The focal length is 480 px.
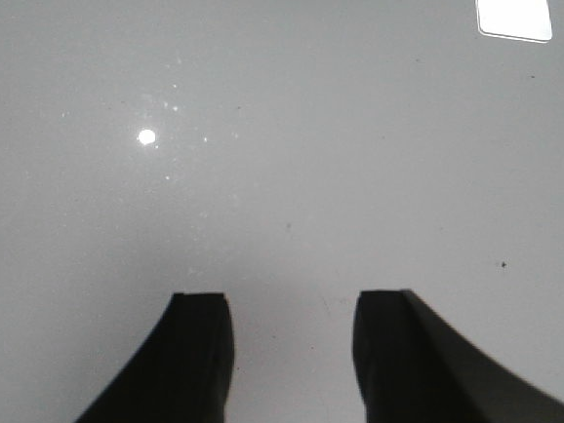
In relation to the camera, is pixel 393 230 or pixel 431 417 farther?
pixel 393 230

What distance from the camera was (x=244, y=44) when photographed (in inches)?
15.59

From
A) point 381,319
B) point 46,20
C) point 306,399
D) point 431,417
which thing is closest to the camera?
point 431,417

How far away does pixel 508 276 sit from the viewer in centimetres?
33.3

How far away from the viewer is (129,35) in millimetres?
391

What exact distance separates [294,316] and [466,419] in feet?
0.797

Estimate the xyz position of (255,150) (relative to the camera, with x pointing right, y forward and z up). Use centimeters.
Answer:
(-2.0, 35.7, 4.6)

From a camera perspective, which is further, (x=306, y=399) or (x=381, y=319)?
(x=306, y=399)

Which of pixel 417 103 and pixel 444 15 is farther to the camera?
pixel 444 15

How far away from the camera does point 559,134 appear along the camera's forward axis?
0.384 m

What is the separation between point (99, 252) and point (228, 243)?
85 mm

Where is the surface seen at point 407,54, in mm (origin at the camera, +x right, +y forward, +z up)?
(106, 404, 133)

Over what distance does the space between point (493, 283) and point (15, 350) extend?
30.8cm

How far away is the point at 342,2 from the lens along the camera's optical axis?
42.2 cm

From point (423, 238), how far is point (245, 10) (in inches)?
9.57

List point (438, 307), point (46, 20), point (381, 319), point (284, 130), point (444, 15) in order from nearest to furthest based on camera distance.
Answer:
point (381, 319), point (438, 307), point (284, 130), point (46, 20), point (444, 15)

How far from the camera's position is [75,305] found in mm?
305

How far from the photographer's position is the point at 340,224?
33.9cm

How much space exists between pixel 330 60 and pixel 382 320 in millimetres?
331

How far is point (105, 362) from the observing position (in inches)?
11.56

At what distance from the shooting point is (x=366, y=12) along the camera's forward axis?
42.0 centimetres

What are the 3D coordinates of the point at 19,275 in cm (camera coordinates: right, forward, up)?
(-16.7, 31.0, -4.1)

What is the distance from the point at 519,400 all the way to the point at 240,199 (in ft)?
0.911
